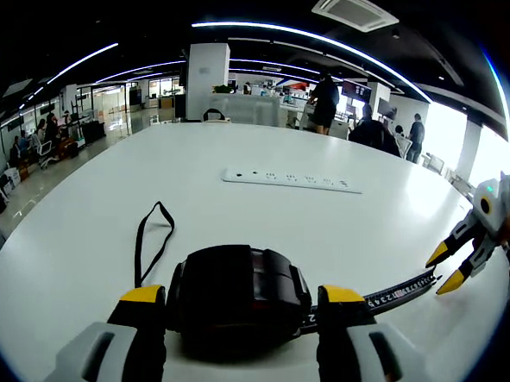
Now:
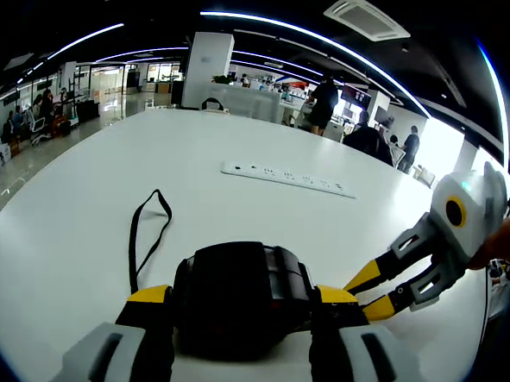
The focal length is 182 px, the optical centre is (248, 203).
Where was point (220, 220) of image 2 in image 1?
[221, 227]
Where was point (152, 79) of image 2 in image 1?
[154, 95]
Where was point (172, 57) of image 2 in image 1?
[171, 71]
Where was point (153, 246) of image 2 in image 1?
[156, 255]
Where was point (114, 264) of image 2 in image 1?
[120, 274]
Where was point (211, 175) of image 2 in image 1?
[213, 184]
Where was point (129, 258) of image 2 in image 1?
[134, 268]
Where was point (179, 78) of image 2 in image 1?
[181, 91]
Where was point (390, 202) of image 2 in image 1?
[399, 193]
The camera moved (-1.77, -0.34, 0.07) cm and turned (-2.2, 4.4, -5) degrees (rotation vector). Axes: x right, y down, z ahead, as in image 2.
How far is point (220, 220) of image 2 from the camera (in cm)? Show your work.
In image 1: (221, 227)
Lens distortion: small
Without the rotation = (221, 227) rotated by (2.2, -4.4, 5) degrees = (205, 217)
Disparity in x = 205 - 220 = -15 px
Pixels from centre = 205 - 248 = -43 px
Depth = (focal length * move right - pixels from centre * move ahead) / disparity = (182 * (-1.77) - (-43) * 0.07) / (-15) = (-322.14 - (-3.01)) / (-15) = -319.13 / (-15) = 21.3 cm
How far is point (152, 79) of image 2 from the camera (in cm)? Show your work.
In image 1: (154, 95)
Lens distortion: too large to triangulate
Depth by eye ~ 419.6 cm
